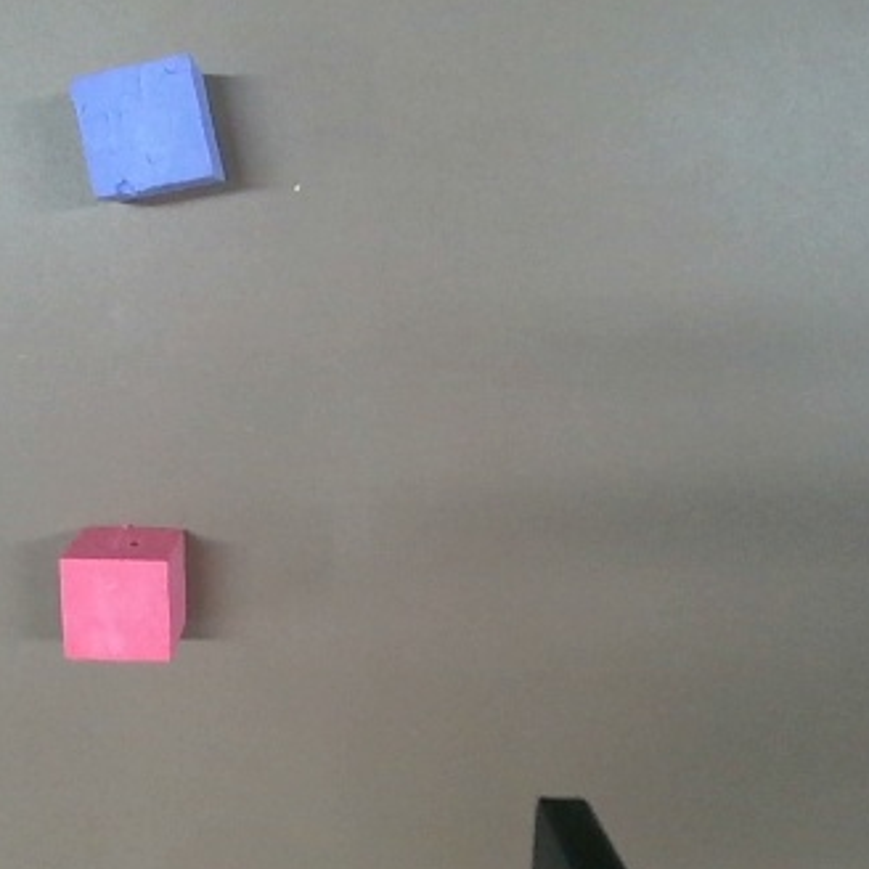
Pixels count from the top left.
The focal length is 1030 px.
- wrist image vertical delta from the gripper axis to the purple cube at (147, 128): 7.8 inches up.
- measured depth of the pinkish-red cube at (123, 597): 22.0 inches.
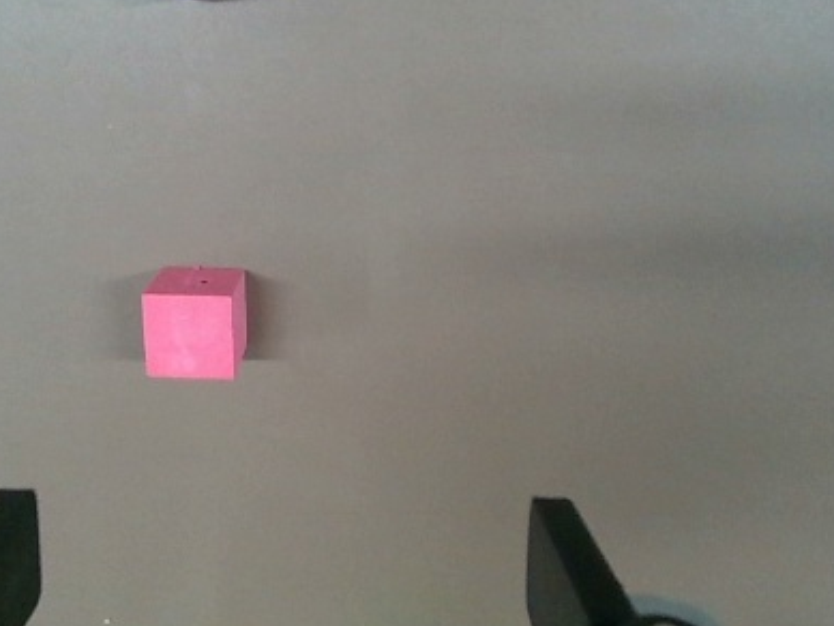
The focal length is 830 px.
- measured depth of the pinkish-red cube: 21.6 inches.
